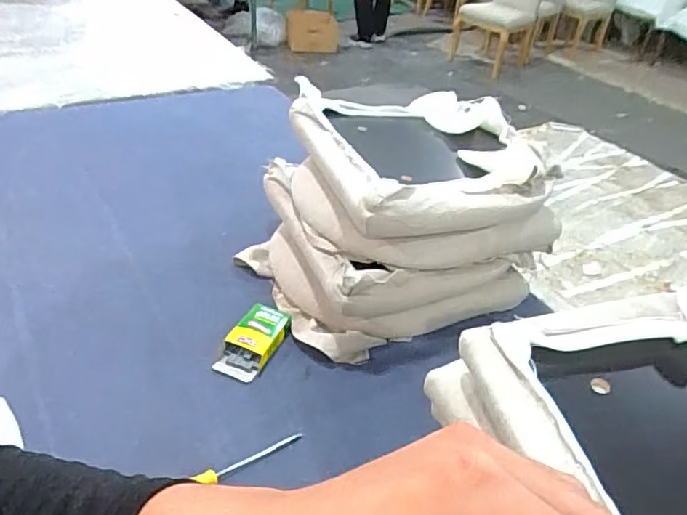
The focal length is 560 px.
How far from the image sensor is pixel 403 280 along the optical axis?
0.970 meters

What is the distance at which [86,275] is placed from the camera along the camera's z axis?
1.158 meters

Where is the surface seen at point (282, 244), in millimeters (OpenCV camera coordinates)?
(-130, -28, 1197)

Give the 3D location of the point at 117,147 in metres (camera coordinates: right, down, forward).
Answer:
(-0.667, -0.325, 1.668)

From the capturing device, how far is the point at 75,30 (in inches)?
90.41

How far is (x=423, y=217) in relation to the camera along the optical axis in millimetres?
889

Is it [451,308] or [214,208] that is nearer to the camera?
[451,308]

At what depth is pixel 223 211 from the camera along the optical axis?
1358mm

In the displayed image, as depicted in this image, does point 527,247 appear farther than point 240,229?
No

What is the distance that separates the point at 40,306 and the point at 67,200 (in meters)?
0.482

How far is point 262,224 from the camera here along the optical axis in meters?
1.288

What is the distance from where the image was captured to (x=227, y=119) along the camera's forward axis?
5.447ft

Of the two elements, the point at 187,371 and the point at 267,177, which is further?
the point at 267,177

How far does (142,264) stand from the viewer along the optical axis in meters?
1.230

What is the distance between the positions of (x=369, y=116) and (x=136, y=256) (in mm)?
607

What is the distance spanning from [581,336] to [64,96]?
1.856 metres

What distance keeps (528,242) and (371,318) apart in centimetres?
33.9

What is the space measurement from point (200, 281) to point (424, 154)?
0.535m

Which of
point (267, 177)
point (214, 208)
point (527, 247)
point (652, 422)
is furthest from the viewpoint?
point (214, 208)

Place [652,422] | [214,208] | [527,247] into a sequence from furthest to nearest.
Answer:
1. [214,208]
2. [527,247]
3. [652,422]

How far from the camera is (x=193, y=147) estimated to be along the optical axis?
1574mm

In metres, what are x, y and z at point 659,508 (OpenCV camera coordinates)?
(0.314, 0.249, 0.552)

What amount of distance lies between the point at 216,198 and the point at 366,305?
626mm
